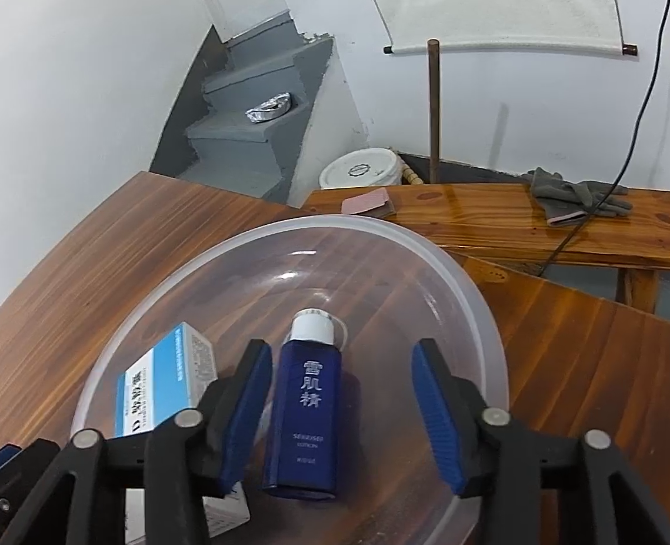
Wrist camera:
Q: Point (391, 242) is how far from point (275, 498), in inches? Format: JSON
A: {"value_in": 5.2}
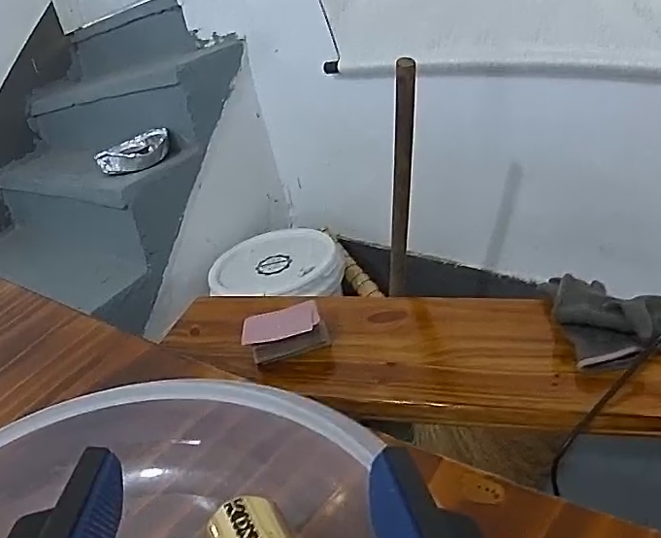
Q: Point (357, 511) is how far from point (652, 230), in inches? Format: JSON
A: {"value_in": 37.4}
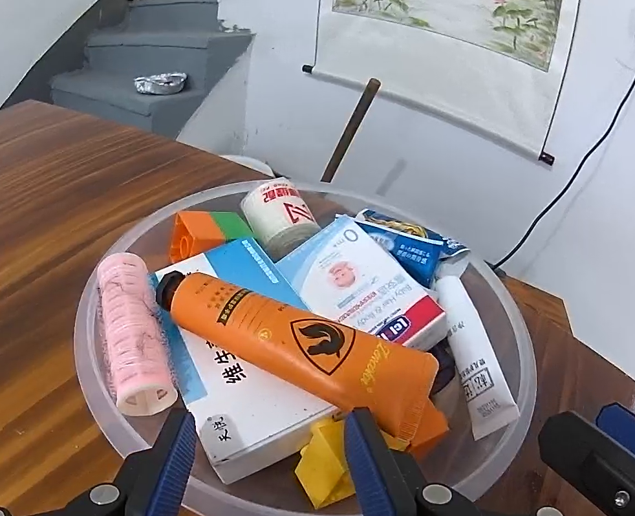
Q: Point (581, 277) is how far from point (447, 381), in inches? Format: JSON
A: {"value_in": 40.2}
